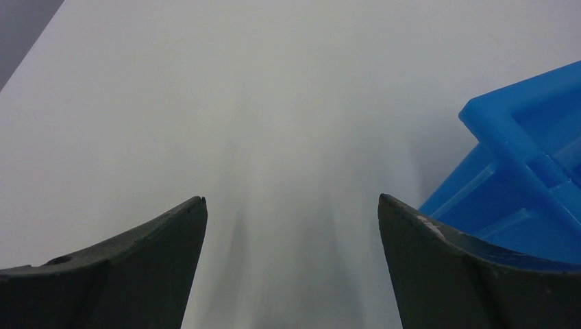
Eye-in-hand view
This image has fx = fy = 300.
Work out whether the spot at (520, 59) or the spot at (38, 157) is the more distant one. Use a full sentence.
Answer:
Looking at the spot at (520, 59) and the spot at (38, 157), the one further back is the spot at (520, 59).
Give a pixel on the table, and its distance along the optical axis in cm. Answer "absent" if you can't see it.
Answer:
(206, 103), 25.8 cm
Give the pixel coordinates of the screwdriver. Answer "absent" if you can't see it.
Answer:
absent
